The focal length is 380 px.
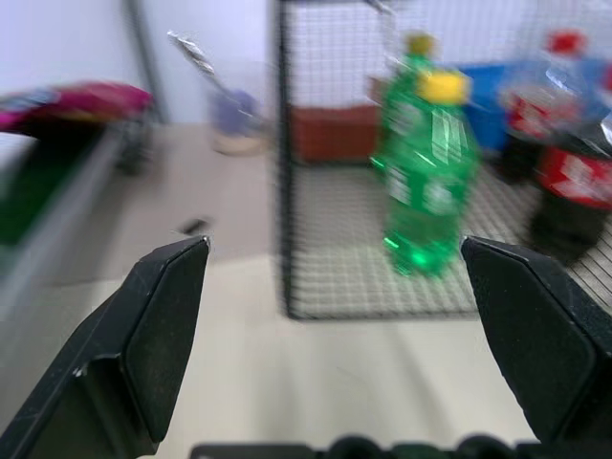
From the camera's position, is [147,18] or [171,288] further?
[147,18]

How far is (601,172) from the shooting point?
10.28 inches

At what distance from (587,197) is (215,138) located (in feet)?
1.44

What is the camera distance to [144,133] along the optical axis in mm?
496

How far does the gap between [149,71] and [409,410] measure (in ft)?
2.49

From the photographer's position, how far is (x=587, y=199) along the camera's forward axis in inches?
10.73

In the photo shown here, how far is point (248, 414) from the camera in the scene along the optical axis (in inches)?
9.06

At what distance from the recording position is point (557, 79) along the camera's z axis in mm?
366

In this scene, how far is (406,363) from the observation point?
0.828 feet

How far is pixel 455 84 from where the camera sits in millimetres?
242

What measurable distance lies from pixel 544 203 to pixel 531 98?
0.14 meters

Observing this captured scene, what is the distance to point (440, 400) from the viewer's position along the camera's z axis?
0.755ft

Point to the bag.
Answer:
(72, 100)

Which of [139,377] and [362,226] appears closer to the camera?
[139,377]

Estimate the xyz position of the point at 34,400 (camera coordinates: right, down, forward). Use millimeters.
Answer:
(-39, 25, 53)

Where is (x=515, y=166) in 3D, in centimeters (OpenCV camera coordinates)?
(23.5, -7.1, 42.0)

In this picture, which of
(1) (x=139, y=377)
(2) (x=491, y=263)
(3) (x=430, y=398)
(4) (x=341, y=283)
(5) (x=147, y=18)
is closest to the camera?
(1) (x=139, y=377)

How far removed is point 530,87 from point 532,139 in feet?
0.17
